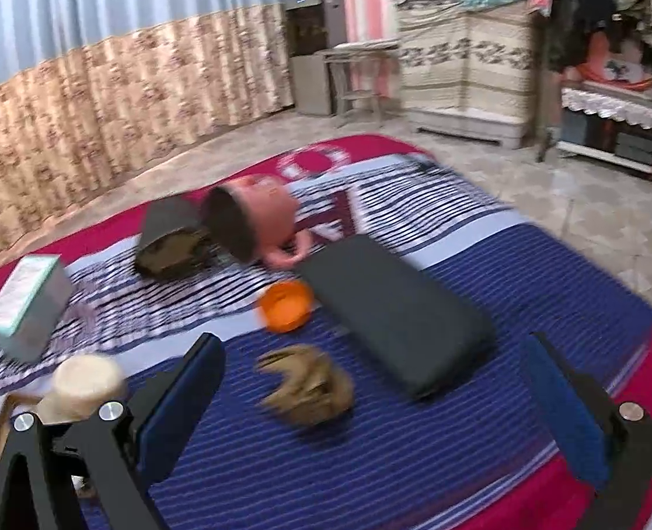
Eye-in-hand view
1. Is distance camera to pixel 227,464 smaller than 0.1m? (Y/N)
N
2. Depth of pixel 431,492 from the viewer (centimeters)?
It's about 15.6cm away.
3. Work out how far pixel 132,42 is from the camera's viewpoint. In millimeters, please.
1729mm from the camera.
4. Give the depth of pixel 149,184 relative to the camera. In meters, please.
The camera is 1.979m from pixel 149,184.
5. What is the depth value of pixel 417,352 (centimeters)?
Approximately 21.5cm.
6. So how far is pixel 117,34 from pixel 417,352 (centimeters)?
244.9cm or so.
